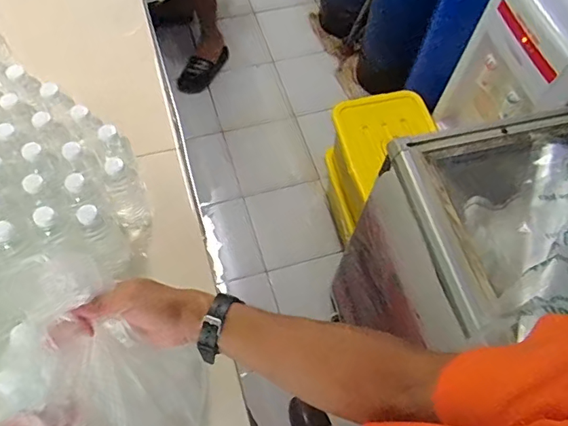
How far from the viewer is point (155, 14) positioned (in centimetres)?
195.5

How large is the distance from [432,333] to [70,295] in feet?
2.148

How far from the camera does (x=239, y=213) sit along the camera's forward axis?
1687 mm

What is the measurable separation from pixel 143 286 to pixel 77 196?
285mm

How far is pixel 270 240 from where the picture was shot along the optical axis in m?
1.688

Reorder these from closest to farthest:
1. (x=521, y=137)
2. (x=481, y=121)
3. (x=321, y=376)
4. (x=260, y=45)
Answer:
(x=321, y=376), (x=521, y=137), (x=481, y=121), (x=260, y=45)

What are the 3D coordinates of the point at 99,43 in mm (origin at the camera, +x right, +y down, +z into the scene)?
(-529, -484, 1370)

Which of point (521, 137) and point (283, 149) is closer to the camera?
point (521, 137)

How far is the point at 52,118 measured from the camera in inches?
30.35

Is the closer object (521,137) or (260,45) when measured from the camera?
(521,137)

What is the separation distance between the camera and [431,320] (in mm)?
865

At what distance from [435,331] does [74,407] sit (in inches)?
24.38

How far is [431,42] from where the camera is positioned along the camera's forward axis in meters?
1.502

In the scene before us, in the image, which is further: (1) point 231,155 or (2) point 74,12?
(1) point 231,155

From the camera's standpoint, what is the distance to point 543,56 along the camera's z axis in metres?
0.958

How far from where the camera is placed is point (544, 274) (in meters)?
0.654

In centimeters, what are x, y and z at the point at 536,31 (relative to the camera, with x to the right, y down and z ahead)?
(50.5, -36.2, 96.7)

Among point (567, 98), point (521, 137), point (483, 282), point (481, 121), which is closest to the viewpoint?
point (483, 282)

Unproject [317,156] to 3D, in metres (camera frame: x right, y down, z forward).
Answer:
(0.131, -0.222, 1.899)

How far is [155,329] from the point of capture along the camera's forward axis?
0.487 meters

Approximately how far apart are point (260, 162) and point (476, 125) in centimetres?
87.6

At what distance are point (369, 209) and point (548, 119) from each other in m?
0.392

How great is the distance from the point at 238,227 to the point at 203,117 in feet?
1.775
